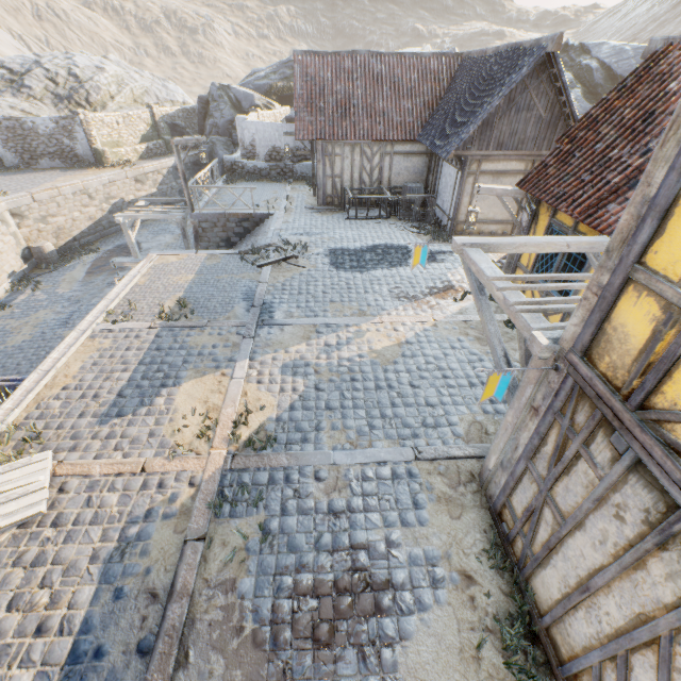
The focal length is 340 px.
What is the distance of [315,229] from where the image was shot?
47.6 ft

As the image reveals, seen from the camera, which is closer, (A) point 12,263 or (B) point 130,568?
(B) point 130,568

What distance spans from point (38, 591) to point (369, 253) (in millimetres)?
11496

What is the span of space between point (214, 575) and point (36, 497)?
10.2 feet

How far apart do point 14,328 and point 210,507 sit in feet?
50.0

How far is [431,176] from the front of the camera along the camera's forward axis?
15.9 meters

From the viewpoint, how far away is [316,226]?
14812 mm

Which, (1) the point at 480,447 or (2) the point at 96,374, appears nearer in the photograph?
(1) the point at 480,447

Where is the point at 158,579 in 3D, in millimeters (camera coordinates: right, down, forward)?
(-2355, 3083, 4395)

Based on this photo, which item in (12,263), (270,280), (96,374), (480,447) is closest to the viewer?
(480,447)

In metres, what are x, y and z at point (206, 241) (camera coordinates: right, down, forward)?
(-6.67, -4.97, 17.00)

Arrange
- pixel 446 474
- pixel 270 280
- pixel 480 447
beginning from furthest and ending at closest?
pixel 270 280
pixel 480 447
pixel 446 474

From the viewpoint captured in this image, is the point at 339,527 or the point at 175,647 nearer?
the point at 175,647

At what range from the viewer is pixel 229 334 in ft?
28.1

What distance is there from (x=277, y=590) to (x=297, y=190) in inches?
750

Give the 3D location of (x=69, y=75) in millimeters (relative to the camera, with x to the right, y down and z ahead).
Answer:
(-22617, -22172, 28438)

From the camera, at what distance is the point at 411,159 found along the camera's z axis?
51.4 ft

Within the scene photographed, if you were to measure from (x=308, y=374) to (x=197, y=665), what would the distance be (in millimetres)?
4746

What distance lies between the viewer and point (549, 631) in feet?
12.6

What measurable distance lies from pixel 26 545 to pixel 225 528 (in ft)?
8.82

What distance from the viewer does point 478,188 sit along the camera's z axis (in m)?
8.95

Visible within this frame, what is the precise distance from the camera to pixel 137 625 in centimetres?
403

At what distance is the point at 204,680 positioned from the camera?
3.67 m
